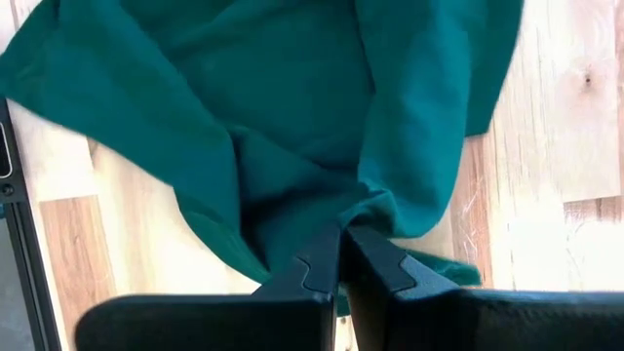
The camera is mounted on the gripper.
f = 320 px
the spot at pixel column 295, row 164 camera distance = 21.9cm
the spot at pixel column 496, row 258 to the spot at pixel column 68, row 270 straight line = 33.2cm
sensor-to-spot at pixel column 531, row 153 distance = 23.7cm
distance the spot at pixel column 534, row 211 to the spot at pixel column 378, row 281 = 23.7cm
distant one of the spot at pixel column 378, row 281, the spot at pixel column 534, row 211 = The spot at pixel column 534, row 211
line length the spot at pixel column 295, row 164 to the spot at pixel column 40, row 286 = 22.2cm
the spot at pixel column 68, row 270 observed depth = 24.2cm
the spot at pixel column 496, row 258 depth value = 24.4cm
